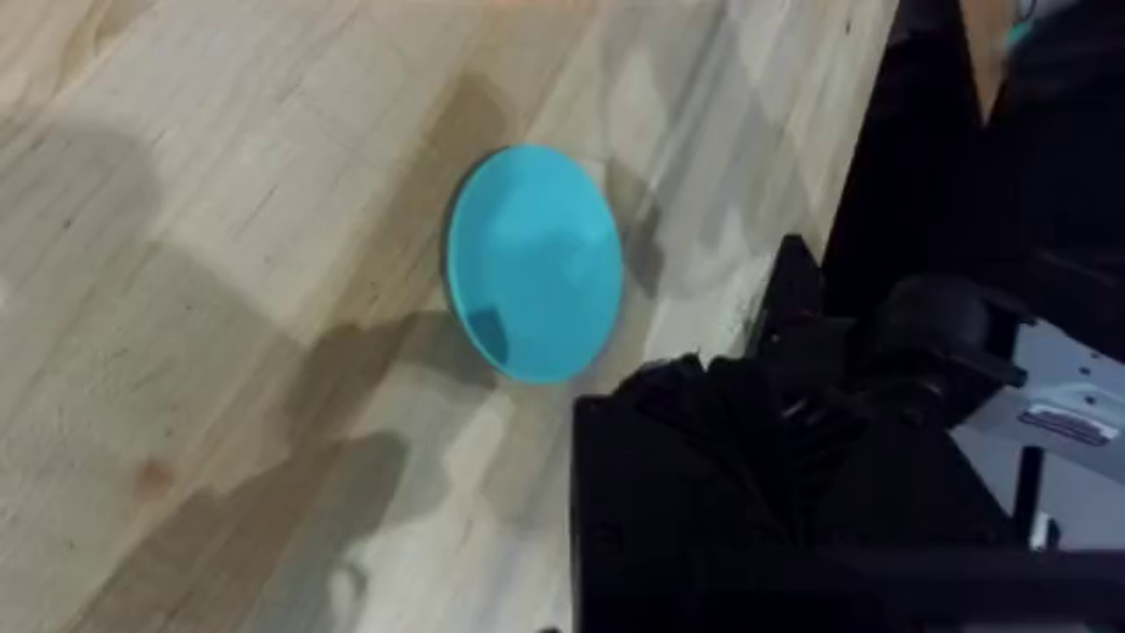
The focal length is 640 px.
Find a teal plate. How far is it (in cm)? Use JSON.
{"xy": [533, 245], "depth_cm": 31.1}
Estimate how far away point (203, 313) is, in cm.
21.1
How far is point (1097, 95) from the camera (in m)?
1.77
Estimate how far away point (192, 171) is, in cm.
20.9
